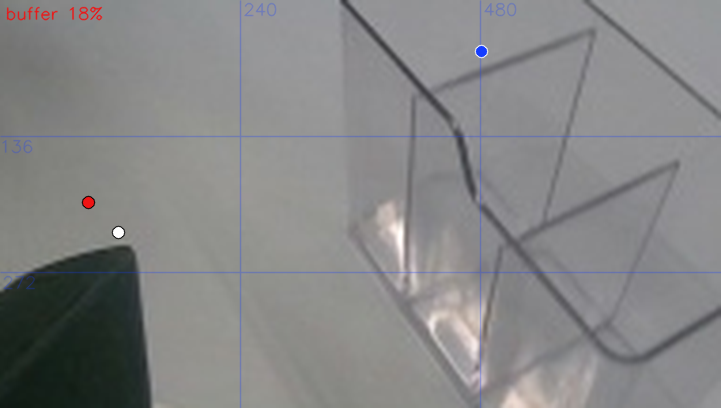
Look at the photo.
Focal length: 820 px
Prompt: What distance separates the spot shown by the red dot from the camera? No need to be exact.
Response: 12 inches

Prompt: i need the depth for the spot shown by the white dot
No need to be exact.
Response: 12 inches

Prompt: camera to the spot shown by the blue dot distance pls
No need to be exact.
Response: 11 inches

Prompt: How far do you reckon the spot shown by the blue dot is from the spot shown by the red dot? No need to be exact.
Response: 6 inches

